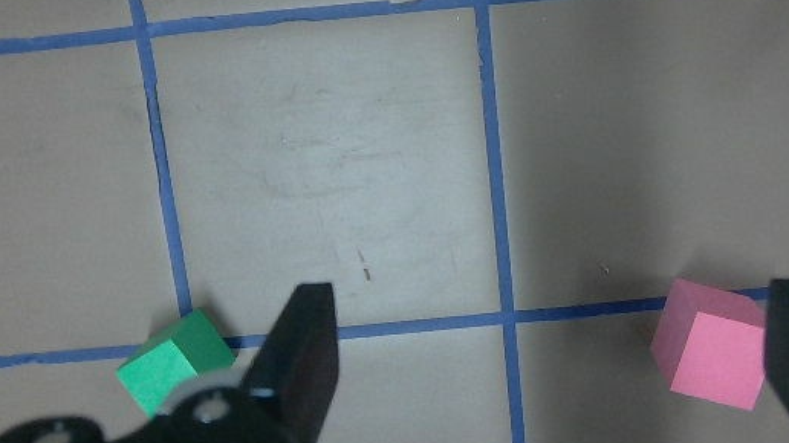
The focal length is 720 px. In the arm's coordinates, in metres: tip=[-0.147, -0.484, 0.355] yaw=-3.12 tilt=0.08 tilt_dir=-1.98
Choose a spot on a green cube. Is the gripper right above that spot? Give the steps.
Green cube: at (188, 349)
Spot straight below the gripper: (510, 107)
Gap right in the picture ≈ -0.228 m
Gap up in the picture ≈ -0.162 m
Picture right, in the arm's axes = (cos(yaw), sin(yaw)) = (cos(-3.12), sin(-3.12)) = (-1.000, -0.022)
Picture up, in the arm's axes = (-sin(yaw), cos(yaw)) = (0.022, -1.000)
Move = gap right · picture right + gap up · picture up = -0.228 · (-1.000, -0.022) + (-0.162) · (0.022, -1.000) = (0.224, 0.167) m
New position = tip + move = (-0.147, -0.484) + (0.224, 0.167) = (0.077, -0.317) m
Distance to move = √(0.224² + 0.167²) = 0.279 m
Lined up (within 0.02 m)? 0.279 ≥ 0.02, so no
